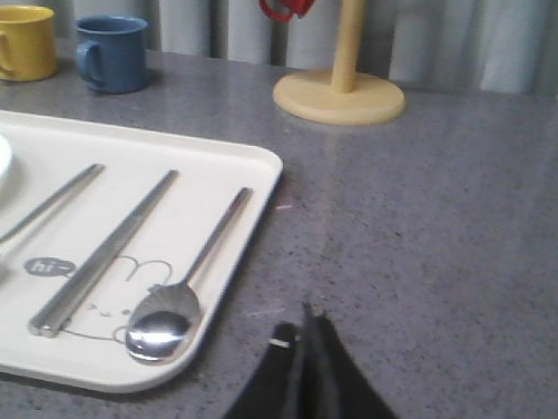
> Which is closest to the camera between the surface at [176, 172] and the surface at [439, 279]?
the surface at [439, 279]
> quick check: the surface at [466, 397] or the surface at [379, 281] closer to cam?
the surface at [466, 397]
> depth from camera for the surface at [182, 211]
406 mm
